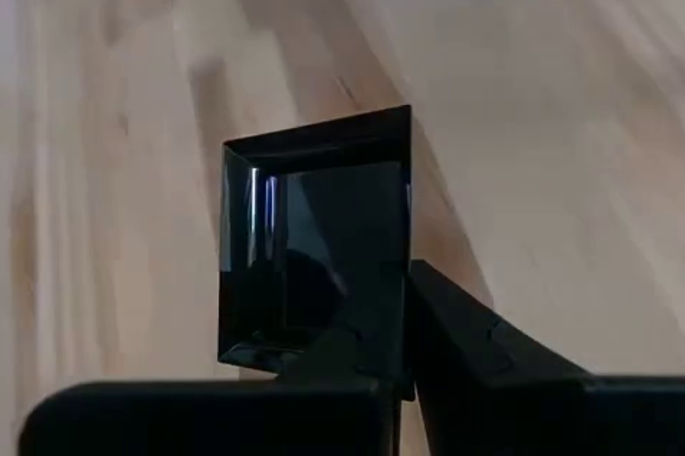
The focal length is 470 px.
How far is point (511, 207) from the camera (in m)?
0.149
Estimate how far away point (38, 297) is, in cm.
19.7
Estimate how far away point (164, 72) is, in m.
0.215
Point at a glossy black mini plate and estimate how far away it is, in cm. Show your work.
Position in the image: (315, 177)
Endpoints: (220, 237), (407, 240)
Span in pixels = sqrt((407 - 220)^2 + (240 - 237)^2) = 187 px
True span ≈ 5.0 cm
Depth = focal length * true span / span in pixels = 470 * 5.0 / 187 = 12.6 cm
